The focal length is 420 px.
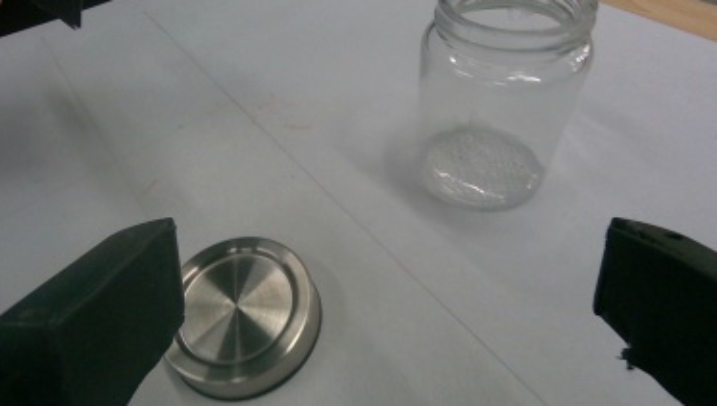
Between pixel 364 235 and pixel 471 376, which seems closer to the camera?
pixel 471 376

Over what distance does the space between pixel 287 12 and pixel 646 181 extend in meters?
0.319

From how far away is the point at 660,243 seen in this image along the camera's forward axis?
0.250 feet

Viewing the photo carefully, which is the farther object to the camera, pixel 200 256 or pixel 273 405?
pixel 200 256

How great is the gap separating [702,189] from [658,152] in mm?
31

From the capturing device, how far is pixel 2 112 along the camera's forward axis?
32.0cm

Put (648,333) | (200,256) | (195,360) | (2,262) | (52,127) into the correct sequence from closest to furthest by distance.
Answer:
(648,333), (195,360), (200,256), (2,262), (52,127)

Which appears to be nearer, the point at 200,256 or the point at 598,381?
the point at 598,381

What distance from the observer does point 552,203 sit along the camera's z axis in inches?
9.12

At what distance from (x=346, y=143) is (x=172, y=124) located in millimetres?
131

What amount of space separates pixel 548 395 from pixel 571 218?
0.096m

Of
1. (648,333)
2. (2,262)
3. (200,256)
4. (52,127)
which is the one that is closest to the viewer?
(648,333)

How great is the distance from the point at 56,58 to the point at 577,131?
0.428m

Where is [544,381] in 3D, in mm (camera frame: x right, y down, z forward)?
(77, 74, 173)

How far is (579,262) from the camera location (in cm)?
20.7

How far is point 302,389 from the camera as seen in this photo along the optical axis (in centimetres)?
17.8

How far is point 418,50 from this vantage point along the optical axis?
1.100 ft

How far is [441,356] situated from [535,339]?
0.043m

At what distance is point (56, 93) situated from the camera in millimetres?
332

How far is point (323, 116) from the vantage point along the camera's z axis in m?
0.291

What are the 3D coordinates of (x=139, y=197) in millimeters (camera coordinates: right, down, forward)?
(-135, -4, 254)

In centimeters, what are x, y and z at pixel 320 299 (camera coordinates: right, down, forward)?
(-1.9, 4.7, 20.4)

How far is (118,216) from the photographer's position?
24.6 centimetres
